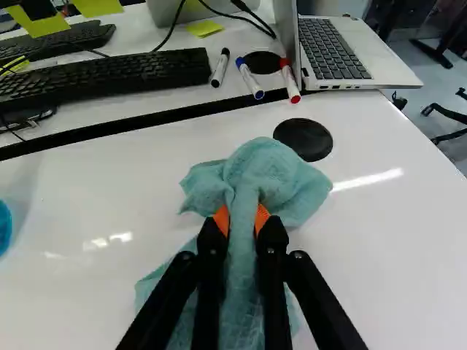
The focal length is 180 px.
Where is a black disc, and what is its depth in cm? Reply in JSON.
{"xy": [303, 135], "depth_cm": 27.0}
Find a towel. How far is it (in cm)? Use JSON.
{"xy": [265, 171], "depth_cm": 17.0}
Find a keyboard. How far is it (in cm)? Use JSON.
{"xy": [333, 60], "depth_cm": 34.6}
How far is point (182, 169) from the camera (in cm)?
24.8
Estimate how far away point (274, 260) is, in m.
0.112
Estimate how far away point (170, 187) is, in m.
0.235
